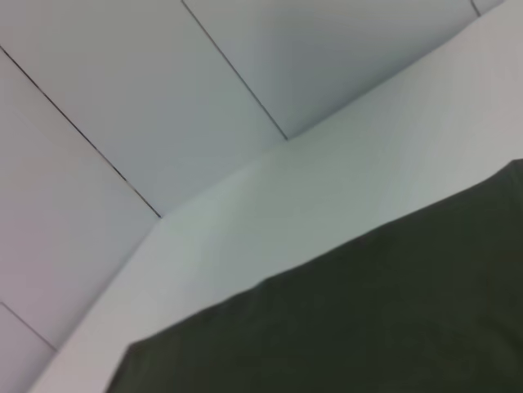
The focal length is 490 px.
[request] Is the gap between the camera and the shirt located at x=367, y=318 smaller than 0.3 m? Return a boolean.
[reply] False
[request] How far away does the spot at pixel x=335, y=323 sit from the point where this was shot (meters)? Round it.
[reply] Approximately 0.42 m
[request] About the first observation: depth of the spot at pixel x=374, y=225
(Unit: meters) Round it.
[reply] Approximately 0.51 m
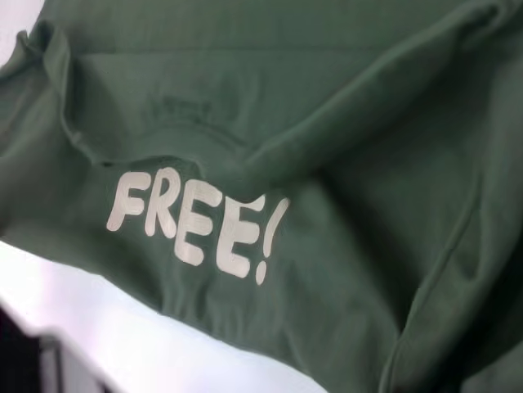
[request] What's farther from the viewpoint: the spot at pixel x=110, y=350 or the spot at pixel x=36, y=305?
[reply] The spot at pixel x=36, y=305
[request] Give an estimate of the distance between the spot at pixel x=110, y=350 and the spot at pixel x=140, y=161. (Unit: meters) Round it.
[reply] Approximately 0.15 m
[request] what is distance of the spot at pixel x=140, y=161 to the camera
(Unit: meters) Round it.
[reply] Approximately 0.39 m
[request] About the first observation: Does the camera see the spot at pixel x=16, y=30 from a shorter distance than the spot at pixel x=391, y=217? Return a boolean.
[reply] False
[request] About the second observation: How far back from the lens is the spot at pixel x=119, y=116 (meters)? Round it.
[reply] Approximately 0.42 m
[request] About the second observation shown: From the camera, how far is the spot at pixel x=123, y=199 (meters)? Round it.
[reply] Approximately 0.39 m
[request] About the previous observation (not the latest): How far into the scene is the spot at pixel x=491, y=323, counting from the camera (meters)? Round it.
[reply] Approximately 0.31 m
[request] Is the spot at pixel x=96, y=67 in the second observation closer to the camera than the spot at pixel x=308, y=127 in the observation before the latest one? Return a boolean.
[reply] True
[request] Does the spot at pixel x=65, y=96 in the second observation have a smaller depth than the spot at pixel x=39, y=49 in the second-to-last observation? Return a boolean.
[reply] True
